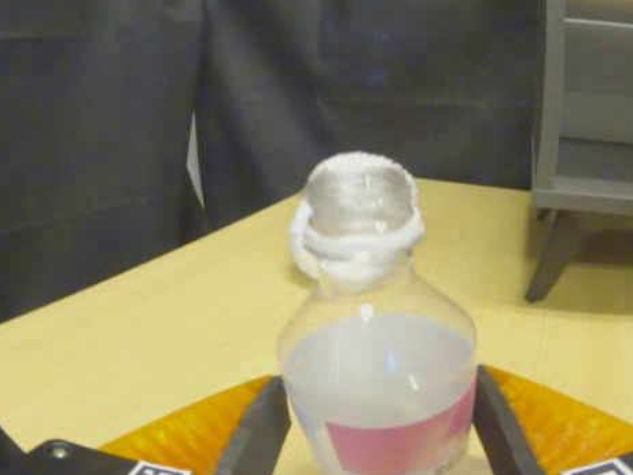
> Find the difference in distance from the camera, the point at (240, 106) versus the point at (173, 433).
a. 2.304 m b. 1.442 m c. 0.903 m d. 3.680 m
c
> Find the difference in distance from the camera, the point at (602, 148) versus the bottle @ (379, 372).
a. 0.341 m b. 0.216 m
a
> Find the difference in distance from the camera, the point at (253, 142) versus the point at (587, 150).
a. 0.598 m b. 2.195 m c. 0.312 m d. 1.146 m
a
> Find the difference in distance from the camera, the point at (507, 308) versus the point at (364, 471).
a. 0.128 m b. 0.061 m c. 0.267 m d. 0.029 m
c
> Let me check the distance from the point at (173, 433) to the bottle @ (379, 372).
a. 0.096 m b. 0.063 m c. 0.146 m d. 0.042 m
b
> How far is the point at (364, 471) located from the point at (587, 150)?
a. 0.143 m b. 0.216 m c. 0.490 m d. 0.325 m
c
